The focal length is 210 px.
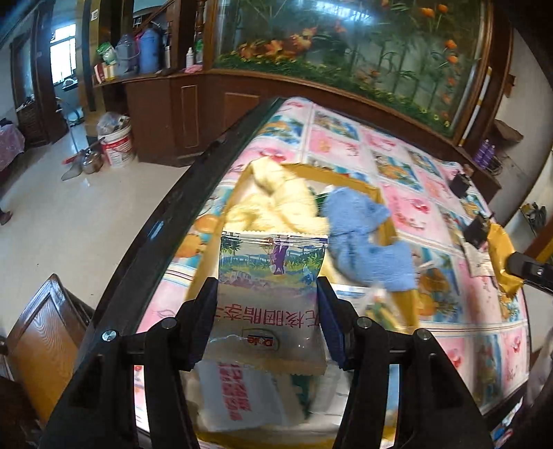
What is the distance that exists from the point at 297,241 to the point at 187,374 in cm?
11.9

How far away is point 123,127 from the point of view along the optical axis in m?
1.258

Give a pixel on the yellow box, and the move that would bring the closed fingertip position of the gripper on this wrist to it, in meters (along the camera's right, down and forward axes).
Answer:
(386, 232), offset (0.142, -0.028, 0.093)

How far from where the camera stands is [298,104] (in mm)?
537

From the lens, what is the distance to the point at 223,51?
3.353 feet

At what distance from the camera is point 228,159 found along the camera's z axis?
1.081 feet

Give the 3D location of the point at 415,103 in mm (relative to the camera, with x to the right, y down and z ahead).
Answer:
(1010, -834, 991)

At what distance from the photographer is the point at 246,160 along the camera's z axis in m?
0.328

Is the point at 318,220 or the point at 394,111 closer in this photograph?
the point at 318,220

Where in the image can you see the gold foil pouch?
(502, 256)

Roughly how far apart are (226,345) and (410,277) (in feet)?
0.561

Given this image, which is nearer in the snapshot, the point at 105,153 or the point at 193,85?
the point at 193,85

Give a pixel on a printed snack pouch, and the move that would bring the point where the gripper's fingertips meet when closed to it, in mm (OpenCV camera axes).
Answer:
(268, 297), offset (1, 2, -23)

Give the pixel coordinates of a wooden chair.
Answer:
(45, 339)

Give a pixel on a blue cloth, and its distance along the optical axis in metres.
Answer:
[363, 239], 0.193 metres

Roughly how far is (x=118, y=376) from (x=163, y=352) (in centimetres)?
2.0

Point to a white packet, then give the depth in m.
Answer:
[239, 398], 0.102 m

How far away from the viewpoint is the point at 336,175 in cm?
26.7

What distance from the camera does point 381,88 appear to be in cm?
100.1

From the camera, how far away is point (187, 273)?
0.636ft

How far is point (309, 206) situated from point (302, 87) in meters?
1.198

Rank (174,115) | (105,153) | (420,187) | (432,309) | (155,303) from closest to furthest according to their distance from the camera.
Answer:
(155,303), (432,309), (420,187), (174,115), (105,153)

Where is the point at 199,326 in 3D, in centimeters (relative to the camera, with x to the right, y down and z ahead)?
(-2.7, 4.1, 7.8)
